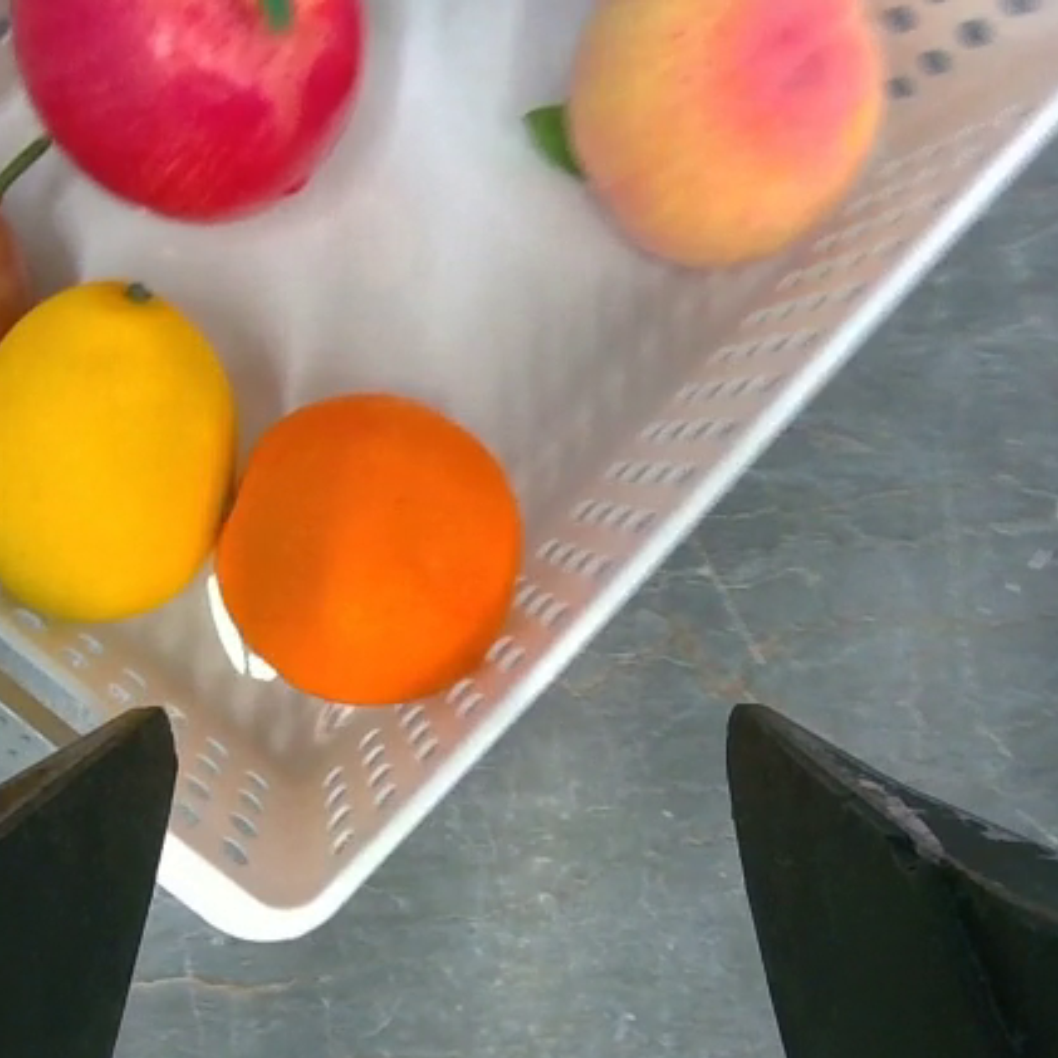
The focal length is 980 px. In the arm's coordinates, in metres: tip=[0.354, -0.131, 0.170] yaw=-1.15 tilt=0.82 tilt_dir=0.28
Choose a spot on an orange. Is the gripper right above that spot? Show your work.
Orange: at (370, 551)
Spot straight below the gripper: (400, 663)
Offset right in the picture ≈ -0.007 m
Offset up in the picture ≈ 0.025 m
Picture right, in the arm's axes = (cos(yaw), sin(yaw)) = (cos(-1.15), sin(-1.15)) = (0.408, -0.913)
Picture up, in the arm's axes = (-sin(yaw), cos(yaw)) = (0.913, 0.408)
Move = offset right × picture right + offset up × picture up = -0.007 × (0.408, -0.913) + 0.025 × (0.913, 0.408) = (0.020, 0.017) m
Goal = tip + move = (0.354, -0.131) + (0.020, 0.017) = (0.374, -0.114) m
Distance to move = √(0.020² + 0.017²) = 0.026 m
Lined up (within 0.02 m)? 0.026 ≥ 0.02, so no
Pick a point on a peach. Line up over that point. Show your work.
Peach: at (722, 114)
Spot straight below the gripper: (400, 663)
Offset right in the picture ≈ 0.076 m
Offset up in the picture ≈ 0.125 m
Picture right, in the arm's axes = (cos(yaw), sin(yaw)) = (cos(-1.15), sin(-1.15)) = (0.408, -0.913)
Picture up, in the arm's axes = (-sin(yaw), cos(yaw)) = (0.913, 0.408)
Move = offset right × picture right + offset up × picture up = 0.076 × (0.408, -0.913) + 0.125 × (0.913, 0.408) = (0.145, -0.018) m
Goal = tip + move = (0.354, -0.131) + (0.145, -0.018) = (0.499, -0.149) m
Distance to move = √(0.145² + (-0.018)²) = 0.146 m
Lined up already (within 0.02 m)? 0.146 ≥ 0.02, so no
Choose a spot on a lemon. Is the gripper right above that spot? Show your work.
Lemon: at (96, 463)
Spot straight below the gripper: (400, 663)
Offset right in the picture ≈ -0.066 m
Offset up in the picture ≈ 0.045 m
Picture right, in the arm's axes = (cos(yaw), sin(yaw)) = (cos(-1.15), sin(-1.15)) = (0.408, -0.913)
Picture up, in the arm's axes = (-sin(yaw), cos(yaw)) = (0.913, 0.408)
Move = offset right × picture right + offset up × picture up = -0.066 × (0.408, -0.913) + 0.045 × (0.913, 0.408) = (0.014, 0.079) m
Goal = tip + move = (0.354, -0.131) + (0.014, 0.079) = (0.368, -0.052) m
Distance to move = √(0.014² + 0.079²) = 0.080 m
Lined up (within 0.02 m)? 0.080 ≥ 0.02, so no
